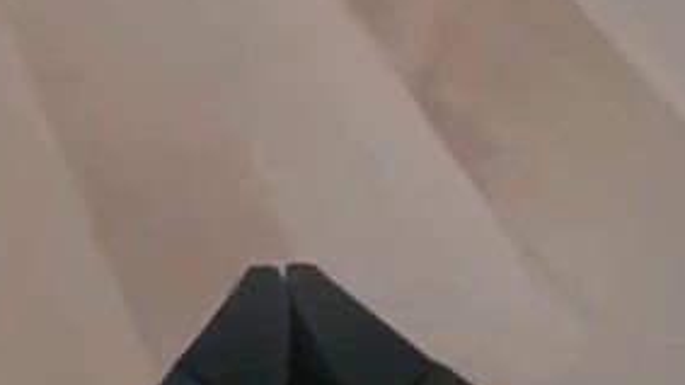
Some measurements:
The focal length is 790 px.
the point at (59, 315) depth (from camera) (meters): 0.205
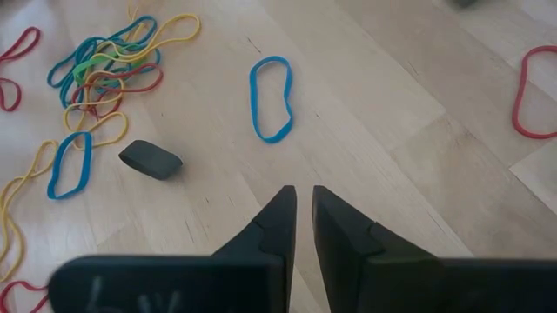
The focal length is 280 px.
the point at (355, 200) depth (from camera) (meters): 0.186
